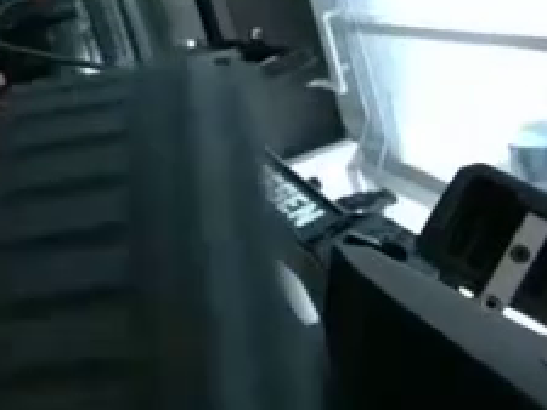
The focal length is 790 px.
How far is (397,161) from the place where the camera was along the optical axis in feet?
16.220

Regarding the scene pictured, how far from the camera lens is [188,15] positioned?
4.808 m

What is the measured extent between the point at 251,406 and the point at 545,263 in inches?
9.85

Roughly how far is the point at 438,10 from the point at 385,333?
13.481ft

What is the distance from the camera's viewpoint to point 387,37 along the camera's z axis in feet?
14.912

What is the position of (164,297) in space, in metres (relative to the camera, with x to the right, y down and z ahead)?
(-0.010, 0.008, 0.072)

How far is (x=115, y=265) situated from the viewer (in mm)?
74

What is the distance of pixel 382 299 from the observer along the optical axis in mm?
92

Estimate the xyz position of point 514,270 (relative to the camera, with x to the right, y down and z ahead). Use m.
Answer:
(0.081, 0.022, 0.303)

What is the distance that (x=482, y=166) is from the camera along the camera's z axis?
0.308m

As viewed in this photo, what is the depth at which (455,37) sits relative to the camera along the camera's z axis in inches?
156.20

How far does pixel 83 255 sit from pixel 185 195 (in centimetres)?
1.2

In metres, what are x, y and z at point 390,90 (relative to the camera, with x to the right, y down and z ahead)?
(0.644, -0.670, 4.769)

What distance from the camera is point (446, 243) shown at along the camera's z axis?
1.007 ft

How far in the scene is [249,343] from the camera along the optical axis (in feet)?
0.235

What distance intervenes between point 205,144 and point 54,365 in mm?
27
